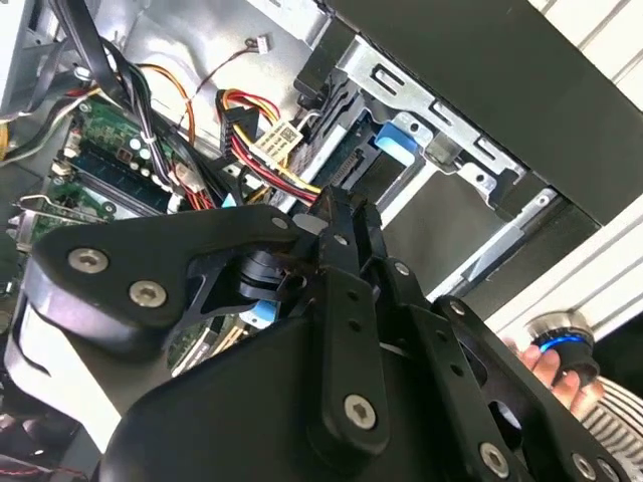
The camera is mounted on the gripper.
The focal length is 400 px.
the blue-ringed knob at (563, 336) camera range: 39.0 centimeters.
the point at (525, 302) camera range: 40.1 centimeters.
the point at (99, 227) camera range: 7.8 centimeters.
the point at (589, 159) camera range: 14.2 centimeters.
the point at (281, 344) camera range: 7.7 centimeters.
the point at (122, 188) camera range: 29.6 centimeters.
